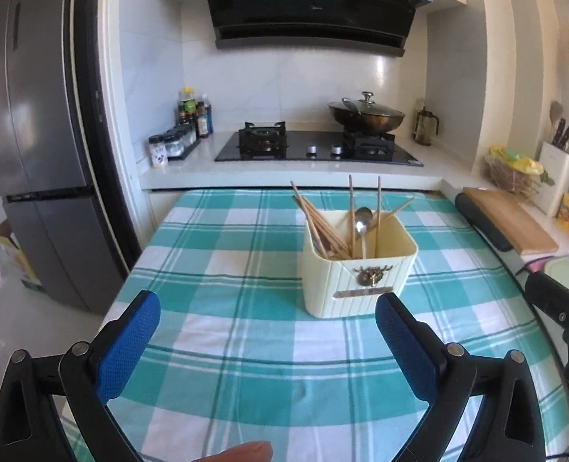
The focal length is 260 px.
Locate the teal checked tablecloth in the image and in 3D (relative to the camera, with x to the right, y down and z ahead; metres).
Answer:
(227,261), at (-0.113, 0.061, 0.501)

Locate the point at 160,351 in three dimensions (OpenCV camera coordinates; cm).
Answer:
(-18.3, 18.4, 32.3)

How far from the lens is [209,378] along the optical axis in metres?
0.299

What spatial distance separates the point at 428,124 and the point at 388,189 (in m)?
0.609

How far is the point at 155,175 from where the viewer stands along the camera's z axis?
0.740 metres

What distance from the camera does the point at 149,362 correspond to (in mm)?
304

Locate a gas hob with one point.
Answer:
(316, 146)

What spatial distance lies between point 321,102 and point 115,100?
930mm

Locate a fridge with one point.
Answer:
[40, 154]

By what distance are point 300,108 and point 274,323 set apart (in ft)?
3.537

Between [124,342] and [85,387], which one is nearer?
[85,387]

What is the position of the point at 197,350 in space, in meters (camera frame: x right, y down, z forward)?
(-0.125, 0.177, 0.333)

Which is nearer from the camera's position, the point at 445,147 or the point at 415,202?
the point at 415,202

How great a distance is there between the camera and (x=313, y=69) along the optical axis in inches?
41.24

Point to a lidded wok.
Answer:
(365, 115)

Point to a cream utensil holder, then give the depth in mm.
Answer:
(358, 280), 342 mm

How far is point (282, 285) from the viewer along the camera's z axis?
0.452 m

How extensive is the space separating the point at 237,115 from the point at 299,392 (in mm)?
1205

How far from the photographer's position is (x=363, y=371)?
1.017ft

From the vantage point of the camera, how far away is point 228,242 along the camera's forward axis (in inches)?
21.78

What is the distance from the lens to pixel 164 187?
29.92 inches

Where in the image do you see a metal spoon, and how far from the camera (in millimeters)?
(362, 222), 425 millimeters

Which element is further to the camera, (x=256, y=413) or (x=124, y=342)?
(x=256, y=413)
